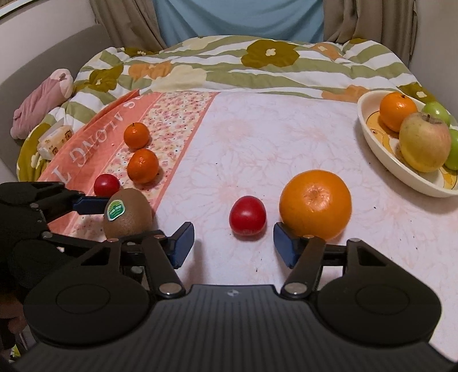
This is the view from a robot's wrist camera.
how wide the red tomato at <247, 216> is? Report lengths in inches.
Roughly 1.2 inches.
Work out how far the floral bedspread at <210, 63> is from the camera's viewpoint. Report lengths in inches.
Maybe 33.8 inches.
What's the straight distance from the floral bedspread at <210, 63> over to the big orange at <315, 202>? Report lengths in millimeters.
About 896 millimeters, straight-line.
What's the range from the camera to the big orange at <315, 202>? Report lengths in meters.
0.143 meters from the camera.
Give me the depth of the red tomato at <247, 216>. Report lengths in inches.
Estimated at 6.5 inches.
